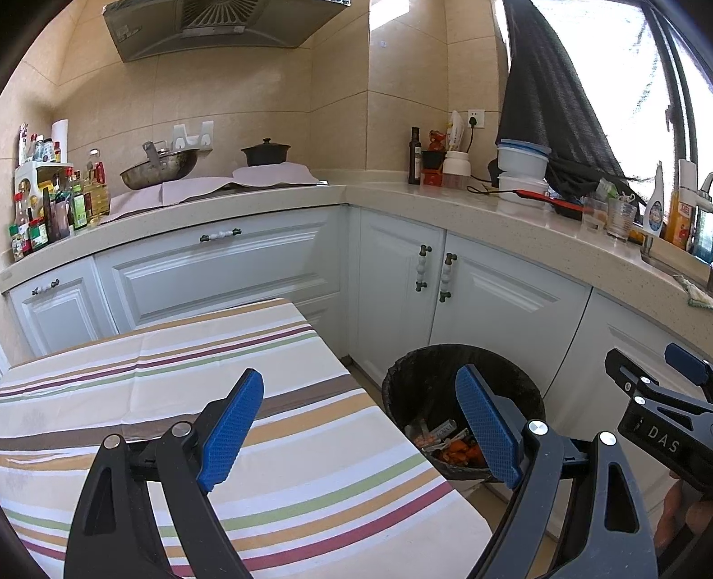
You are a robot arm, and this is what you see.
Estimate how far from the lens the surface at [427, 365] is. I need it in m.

0.492 m

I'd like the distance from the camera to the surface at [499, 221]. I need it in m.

0.439 m

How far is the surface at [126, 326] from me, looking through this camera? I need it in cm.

60.6 cm

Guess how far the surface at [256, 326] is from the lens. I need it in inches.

16.8 in

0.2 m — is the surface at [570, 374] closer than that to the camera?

no

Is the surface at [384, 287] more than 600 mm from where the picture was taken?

yes

